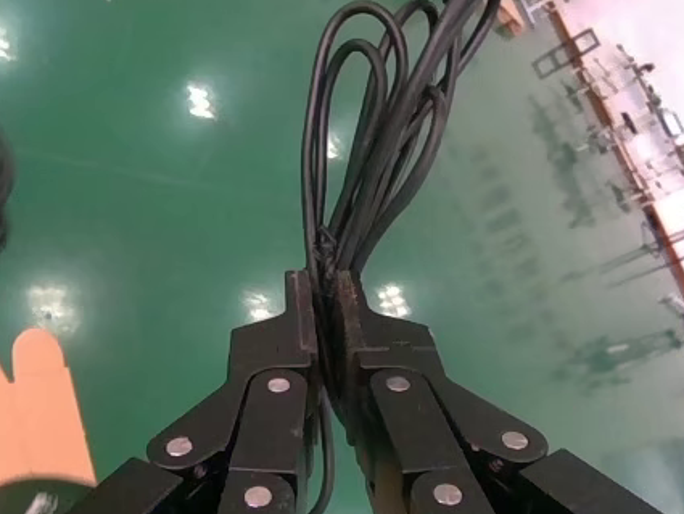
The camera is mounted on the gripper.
pixel 469,440 observed depth	10 cm
pixel 187,458 depth estimate	10 cm
closer to viewer pixel 335,253 vs pixel 370,373	pixel 370,373
lens-to-pixel 308,369 distance	12 cm
distance from camera to pixel 15,448	53 cm
pixel 350,260 range from camera	16 cm
pixel 469,440 / pixel 187,458 distance	4 cm
